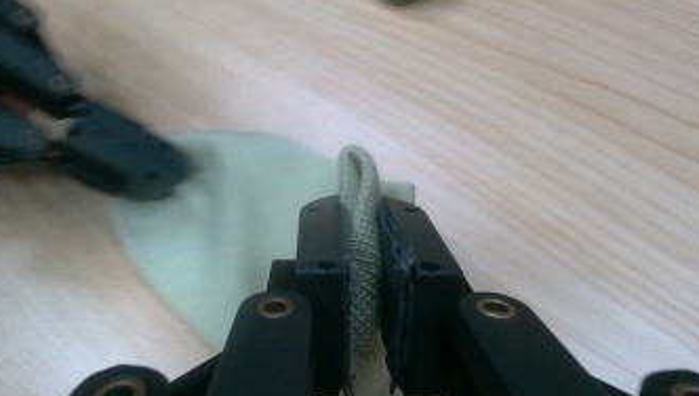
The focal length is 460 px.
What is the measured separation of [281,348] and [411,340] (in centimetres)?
2.6

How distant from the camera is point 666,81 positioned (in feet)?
0.646

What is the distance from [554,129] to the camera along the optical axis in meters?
0.185

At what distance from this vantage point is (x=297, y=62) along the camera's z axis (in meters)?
0.201

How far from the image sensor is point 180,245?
155 millimetres

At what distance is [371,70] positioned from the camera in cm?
19.9

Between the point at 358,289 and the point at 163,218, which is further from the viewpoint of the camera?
the point at 163,218

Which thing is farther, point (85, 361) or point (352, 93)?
point (352, 93)

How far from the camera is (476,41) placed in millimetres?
207

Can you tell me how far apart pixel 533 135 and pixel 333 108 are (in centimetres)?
7.9

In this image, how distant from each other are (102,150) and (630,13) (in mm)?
226

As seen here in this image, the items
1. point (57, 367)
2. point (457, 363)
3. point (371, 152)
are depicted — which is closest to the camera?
point (457, 363)

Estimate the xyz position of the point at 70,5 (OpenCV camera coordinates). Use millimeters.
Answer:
(-139, -96, 220)

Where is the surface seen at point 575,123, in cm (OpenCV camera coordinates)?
(8.8, -2.9, 18.6)

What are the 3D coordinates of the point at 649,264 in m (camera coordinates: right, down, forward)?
(0.099, 0.022, 0.158)

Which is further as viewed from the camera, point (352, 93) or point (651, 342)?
point (352, 93)

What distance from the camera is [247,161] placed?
16.6 cm

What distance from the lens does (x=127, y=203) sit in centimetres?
16.3

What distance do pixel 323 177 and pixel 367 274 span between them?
0.260 feet

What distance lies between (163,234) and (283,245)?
4.5 cm

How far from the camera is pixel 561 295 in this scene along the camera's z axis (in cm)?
15.2

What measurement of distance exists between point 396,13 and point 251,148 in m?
0.099

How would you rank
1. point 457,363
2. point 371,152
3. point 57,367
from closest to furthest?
point 457,363
point 57,367
point 371,152
